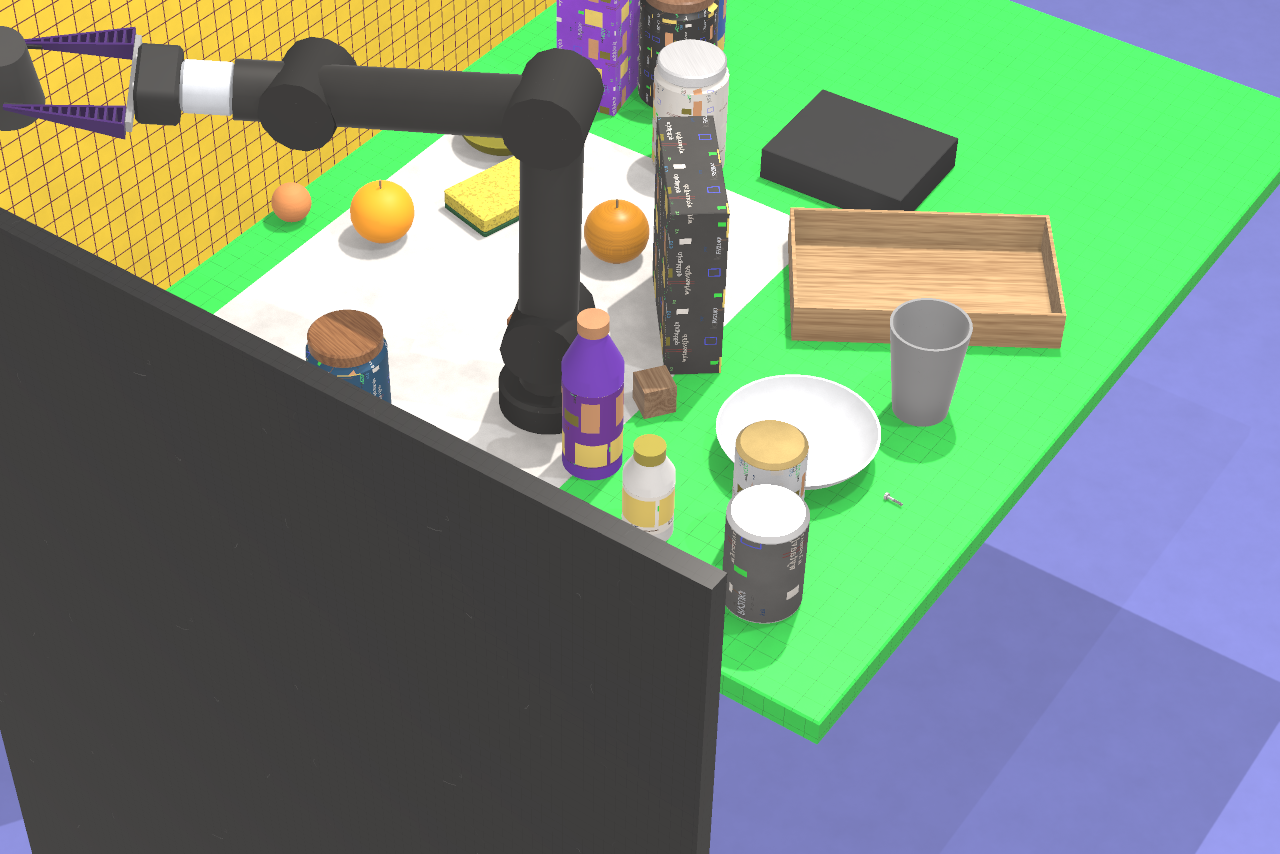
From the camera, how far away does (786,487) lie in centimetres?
208.4

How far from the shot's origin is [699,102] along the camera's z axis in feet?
8.181

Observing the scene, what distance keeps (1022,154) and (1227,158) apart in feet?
0.763

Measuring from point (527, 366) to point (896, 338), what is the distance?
1.161 feet

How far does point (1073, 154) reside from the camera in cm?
262.8

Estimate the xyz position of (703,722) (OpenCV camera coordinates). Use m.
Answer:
(0.047, 0.220, 1.728)

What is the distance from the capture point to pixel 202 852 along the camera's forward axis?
2381 millimetres

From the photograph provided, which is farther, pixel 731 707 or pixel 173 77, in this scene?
pixel 731 707

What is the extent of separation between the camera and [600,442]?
2.188m

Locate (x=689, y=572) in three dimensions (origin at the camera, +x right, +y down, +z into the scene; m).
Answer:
(0.035, 0.103, 1.642)

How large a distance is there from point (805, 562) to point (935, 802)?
111.5 cm

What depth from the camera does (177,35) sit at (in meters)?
2.624

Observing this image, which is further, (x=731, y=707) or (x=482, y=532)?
(x=731, y=707)

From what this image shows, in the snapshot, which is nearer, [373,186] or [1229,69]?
[373,186]

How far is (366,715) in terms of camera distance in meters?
2.020

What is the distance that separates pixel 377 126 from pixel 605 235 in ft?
1.163

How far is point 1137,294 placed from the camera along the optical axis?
96.27 inches
